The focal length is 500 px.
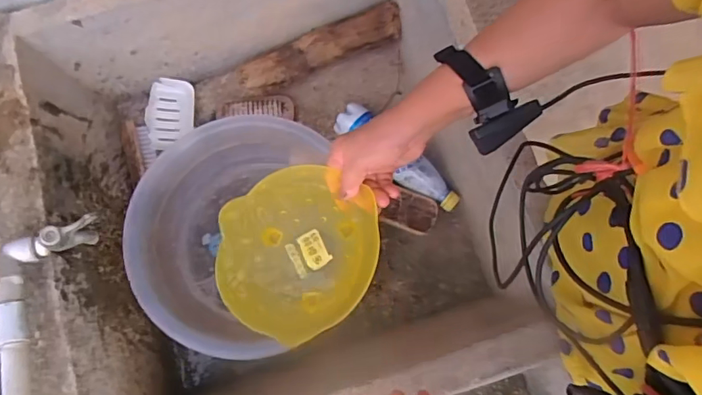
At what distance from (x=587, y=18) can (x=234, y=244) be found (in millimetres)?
417

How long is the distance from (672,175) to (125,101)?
83.0 cm

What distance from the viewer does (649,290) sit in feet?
1.231

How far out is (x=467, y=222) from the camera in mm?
803

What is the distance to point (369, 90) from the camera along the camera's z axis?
867 mm

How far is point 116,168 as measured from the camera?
0.818m

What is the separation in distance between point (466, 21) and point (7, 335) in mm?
683

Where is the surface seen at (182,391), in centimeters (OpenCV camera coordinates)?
(-25.2, 29.0, 75.2)

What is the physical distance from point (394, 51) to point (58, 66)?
532 millimetres

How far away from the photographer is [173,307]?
0.695 meters

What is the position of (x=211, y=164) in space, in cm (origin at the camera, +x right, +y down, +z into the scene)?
(-22.8, -5.3, 82.6)

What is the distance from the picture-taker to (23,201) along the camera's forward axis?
2.123ft

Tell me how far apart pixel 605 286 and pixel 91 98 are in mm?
808

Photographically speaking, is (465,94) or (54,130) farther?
(54,130)

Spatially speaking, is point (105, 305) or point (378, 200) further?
point (105, 305)

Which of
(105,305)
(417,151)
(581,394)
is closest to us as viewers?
(581,394)

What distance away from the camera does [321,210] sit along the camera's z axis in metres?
0.586

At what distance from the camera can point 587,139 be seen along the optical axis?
1.776 feet

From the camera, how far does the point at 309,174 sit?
0.573 meters

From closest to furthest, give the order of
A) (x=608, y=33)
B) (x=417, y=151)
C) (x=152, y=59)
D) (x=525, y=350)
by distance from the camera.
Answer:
(x=608, y=33), (x=417, y=151), (x=525, y=350), (x=152, y=59)

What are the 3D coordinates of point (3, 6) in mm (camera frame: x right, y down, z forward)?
(-509, -279, 737)

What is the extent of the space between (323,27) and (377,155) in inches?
15.77

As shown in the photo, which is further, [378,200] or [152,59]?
[152,59]
